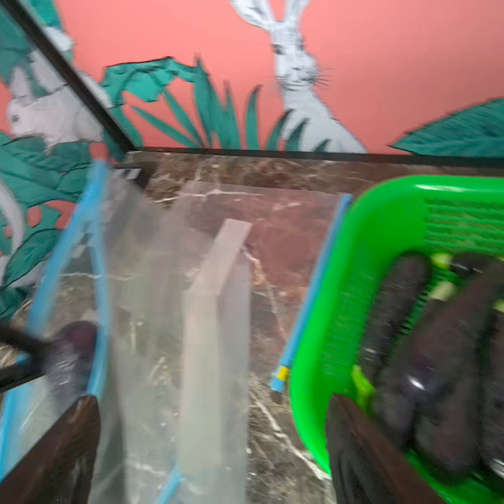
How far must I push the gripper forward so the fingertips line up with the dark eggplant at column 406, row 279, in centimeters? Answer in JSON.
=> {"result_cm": 20.8}
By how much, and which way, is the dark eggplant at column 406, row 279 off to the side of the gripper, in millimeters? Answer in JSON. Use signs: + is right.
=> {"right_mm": 198}
